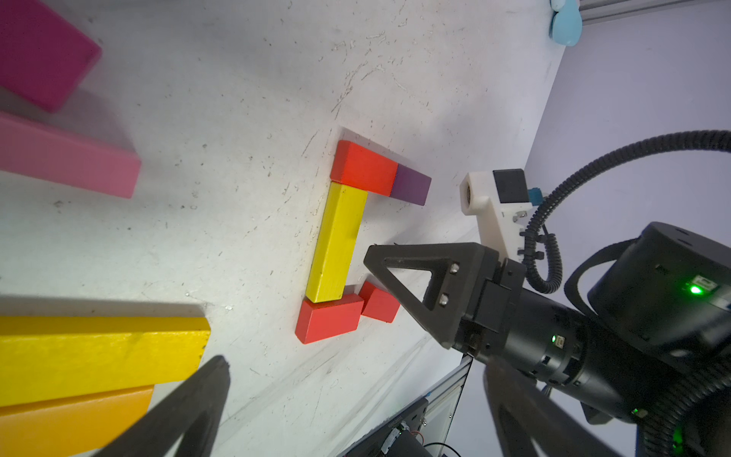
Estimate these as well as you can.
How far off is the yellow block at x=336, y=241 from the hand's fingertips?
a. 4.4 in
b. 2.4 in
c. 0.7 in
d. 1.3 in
a. 4.4 in
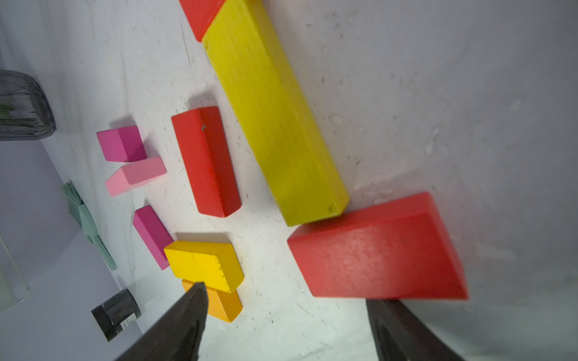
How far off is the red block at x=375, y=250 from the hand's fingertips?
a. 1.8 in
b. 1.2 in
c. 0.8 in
a. 1.8 in
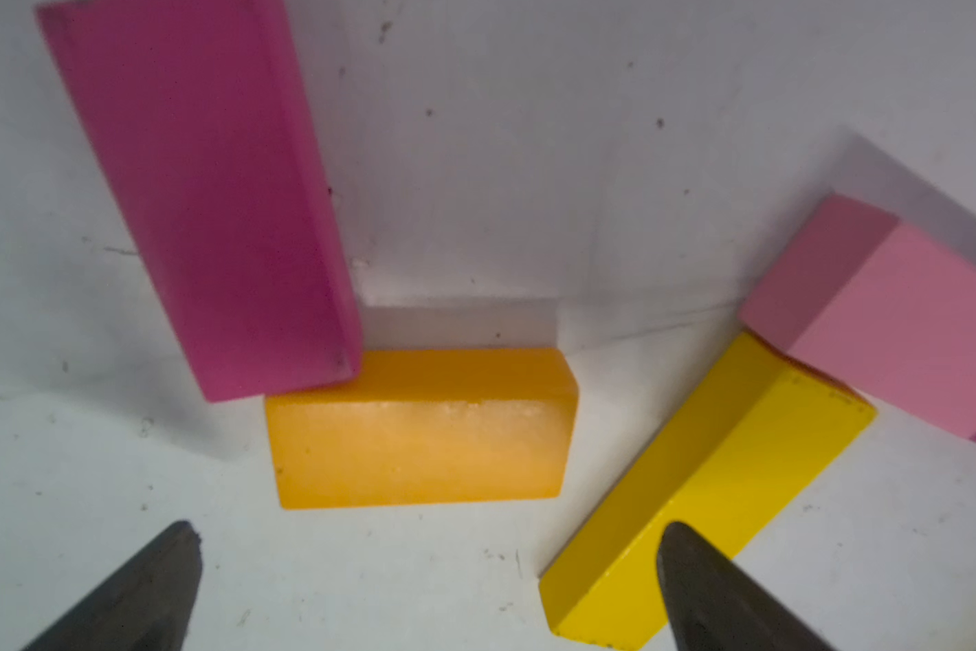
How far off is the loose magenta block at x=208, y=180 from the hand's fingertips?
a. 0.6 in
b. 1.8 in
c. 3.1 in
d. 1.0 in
c. 3.1 in
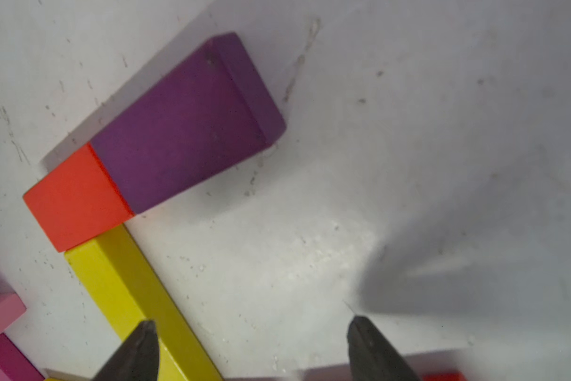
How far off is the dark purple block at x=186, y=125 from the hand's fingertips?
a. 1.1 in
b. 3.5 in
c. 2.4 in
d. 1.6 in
c. 2.4 in
